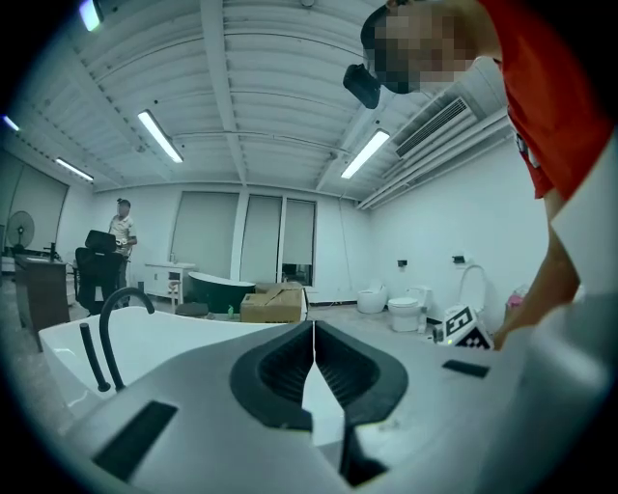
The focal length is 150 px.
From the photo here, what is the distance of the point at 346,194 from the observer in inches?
137.39

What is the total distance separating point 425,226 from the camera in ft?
7.313

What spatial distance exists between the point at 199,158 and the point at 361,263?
442.2 centimetres

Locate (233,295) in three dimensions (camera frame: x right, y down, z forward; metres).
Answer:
(-1.312, 0.815, 2.246)

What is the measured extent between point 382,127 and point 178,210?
14.633 feet

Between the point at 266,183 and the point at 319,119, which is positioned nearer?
the point at 319,119

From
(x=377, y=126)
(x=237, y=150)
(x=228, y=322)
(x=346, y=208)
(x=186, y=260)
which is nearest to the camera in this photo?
(x=228, y=322)

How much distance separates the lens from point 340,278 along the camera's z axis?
136.90 inches

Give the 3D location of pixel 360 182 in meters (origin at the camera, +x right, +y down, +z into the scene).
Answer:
(1.187, -1.544, 3.176)

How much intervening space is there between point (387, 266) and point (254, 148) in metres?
3.651

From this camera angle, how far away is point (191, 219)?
9.312 feet

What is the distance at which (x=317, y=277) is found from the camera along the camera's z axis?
11.011 ft

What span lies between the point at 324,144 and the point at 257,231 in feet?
7.303

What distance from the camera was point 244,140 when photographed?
1.969 metres

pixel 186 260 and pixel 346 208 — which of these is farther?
pixel 346 208

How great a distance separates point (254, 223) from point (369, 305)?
3.078 metres

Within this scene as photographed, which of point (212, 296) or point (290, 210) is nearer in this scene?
point (212, 296)

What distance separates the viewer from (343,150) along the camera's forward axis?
6.393 ft

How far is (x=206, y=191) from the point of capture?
2.944m

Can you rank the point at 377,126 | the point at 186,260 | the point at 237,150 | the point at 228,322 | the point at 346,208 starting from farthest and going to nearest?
the point at 346,208 → the point at 186,260 → the point at 237,150 → the point at 377,126 → the point at 228,322

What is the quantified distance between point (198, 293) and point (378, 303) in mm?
3426

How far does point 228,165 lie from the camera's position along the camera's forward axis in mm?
2604

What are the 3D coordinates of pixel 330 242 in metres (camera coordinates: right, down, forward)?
(0.496, -0.129, 3.519)
